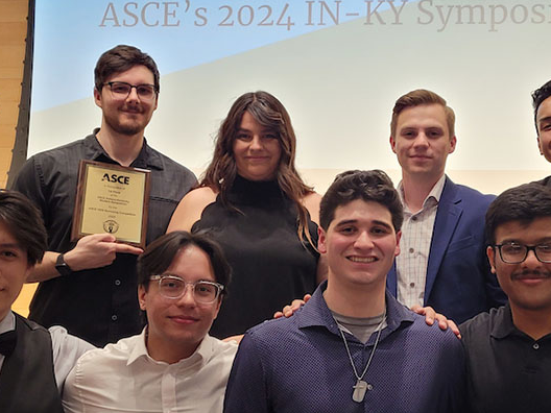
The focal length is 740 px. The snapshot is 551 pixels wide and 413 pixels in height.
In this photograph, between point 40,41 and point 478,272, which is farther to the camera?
point 40,41

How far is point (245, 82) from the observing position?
4653 millimetres

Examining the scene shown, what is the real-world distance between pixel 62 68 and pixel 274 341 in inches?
134

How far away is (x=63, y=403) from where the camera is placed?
2070mm

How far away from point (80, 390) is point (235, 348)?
17.3 inches

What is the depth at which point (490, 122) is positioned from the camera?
4405 millimetres

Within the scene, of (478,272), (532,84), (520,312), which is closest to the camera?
(520,312)

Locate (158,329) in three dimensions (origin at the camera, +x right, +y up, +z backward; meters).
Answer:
(-0.32, -0.34, -2.05)

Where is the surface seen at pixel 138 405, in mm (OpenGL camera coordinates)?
(-371, -540, -2025)

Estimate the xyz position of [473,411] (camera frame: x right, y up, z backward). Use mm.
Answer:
(538, -558, -1973)

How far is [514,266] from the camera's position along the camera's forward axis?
1.95 meters

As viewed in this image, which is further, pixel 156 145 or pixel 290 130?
pixel 156 145

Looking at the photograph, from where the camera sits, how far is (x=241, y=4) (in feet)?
15.3

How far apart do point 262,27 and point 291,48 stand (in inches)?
9.0

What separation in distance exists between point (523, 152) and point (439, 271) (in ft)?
6.83

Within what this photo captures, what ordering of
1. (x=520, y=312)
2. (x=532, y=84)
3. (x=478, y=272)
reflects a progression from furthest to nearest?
(x=532, y=84) → (x=478, y=272) → (x=520, y=312)

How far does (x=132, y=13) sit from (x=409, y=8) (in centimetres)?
174

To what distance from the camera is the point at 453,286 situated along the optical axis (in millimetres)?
2550

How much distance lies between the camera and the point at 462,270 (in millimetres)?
2552

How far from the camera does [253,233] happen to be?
2.59m

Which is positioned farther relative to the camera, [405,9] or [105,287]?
[405,9]

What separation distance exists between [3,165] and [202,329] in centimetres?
373

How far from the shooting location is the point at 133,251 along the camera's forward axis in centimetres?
268
